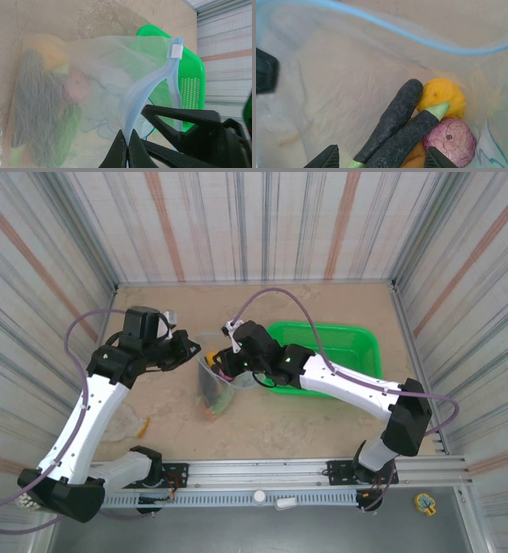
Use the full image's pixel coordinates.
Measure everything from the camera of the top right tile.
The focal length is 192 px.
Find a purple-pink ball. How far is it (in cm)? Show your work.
Location: (450, 141)
Edge pixels: (432, 129), (474, 151)
Span in pixels = √((474 − 432)² + (151 − 129)²) = 47 px
Actual span ≈ 5.7 cm
Distance = focal length × actual span / span in pixels = 192 × 5.7 / 47 = 23.3 cm
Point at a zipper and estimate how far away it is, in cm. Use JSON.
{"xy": [373, 18], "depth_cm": 47.7}
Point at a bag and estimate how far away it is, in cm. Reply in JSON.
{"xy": [323, 87], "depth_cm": 44.3}
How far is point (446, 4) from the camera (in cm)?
41.4
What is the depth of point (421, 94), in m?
0.276
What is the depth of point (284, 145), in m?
0.413
